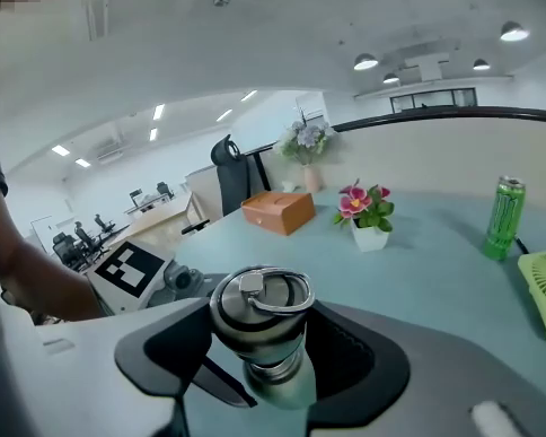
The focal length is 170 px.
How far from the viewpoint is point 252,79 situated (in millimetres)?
2498

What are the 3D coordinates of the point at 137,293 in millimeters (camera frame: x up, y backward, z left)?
(-67, -118, 120)

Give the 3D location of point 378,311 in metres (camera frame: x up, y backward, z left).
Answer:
(-0.145, -0.228, -0.168)

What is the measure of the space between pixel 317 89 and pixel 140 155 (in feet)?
18.097

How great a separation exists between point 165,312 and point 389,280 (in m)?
0.339

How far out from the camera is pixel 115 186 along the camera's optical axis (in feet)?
13.222

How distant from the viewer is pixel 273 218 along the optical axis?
0.525 meters

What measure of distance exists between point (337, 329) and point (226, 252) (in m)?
0.488

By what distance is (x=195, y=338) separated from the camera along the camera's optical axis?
0.263ft

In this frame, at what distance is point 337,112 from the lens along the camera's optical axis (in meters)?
4.652

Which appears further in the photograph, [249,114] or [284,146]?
[249,114]

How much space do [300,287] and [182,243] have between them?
73.1 centimetres

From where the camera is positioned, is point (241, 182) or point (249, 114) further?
point (249, 114)

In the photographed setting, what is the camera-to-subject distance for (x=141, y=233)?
4.023 feet

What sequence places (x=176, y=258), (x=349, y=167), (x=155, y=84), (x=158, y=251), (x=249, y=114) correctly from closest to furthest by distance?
(x=158, y=251) < (x=176, y=258) < (x=349, y=167) < (x=155, y=84) < (x=249, y=114)

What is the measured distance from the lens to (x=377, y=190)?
30.1 cm

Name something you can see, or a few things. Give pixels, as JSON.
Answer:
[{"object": "green can", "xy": [503, 216]}]

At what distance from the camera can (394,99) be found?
4620mm
